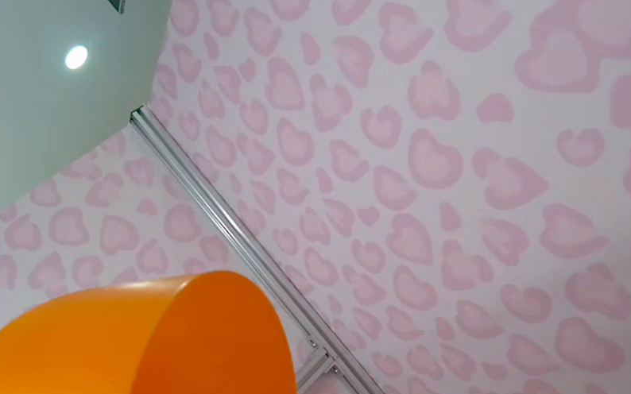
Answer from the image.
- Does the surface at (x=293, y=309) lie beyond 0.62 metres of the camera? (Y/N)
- Y
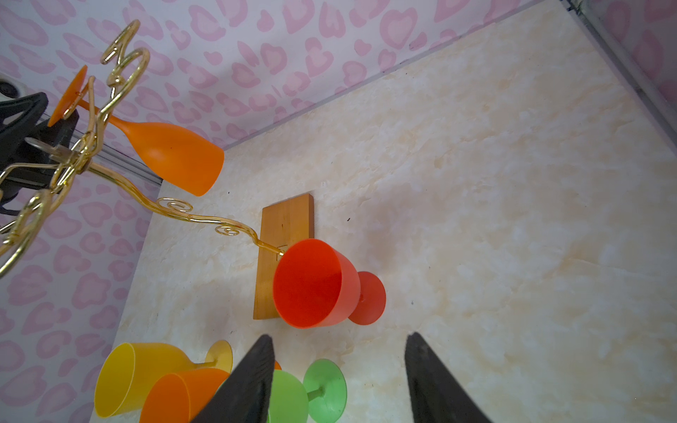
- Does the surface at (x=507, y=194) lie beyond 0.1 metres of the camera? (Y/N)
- Y
